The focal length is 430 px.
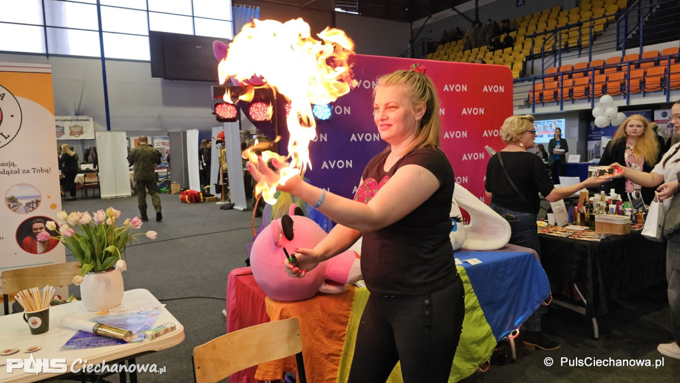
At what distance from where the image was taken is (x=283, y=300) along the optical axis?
7.04 ft

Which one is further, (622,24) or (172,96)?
(172,96)

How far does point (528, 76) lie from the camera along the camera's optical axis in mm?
13977

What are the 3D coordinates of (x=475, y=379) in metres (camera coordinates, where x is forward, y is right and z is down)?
(2.73, 0.87, 1.21)

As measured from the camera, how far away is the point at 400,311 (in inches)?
54.3

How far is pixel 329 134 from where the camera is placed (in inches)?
130

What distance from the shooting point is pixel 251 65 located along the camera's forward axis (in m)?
1.91

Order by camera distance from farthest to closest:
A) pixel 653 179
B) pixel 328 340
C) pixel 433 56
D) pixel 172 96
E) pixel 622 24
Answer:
pixel 433 56 > pixel 172 96 > pixel 622 24 > pixel 653 179 > pixel 328 340

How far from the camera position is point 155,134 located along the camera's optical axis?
14.7 meters

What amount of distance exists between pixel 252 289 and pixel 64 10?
1447 cm

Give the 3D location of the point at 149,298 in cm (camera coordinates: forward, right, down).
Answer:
(219, -98, 55)

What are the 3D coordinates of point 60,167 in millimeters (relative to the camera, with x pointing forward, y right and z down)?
(12219, -8045, -678)

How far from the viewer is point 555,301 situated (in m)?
3.60

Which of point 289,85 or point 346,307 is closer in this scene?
point 289,85

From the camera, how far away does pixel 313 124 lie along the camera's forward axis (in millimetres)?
1440

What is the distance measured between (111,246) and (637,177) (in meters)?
3.22

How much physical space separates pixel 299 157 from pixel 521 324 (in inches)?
92.8

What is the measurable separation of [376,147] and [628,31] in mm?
12874

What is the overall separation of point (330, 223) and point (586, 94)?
1081 cm

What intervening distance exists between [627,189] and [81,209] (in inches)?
442

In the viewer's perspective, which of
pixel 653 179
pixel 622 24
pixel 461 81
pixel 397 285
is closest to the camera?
pixel 397 285

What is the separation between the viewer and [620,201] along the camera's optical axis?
3.61 m

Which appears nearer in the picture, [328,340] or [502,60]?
[328,340]
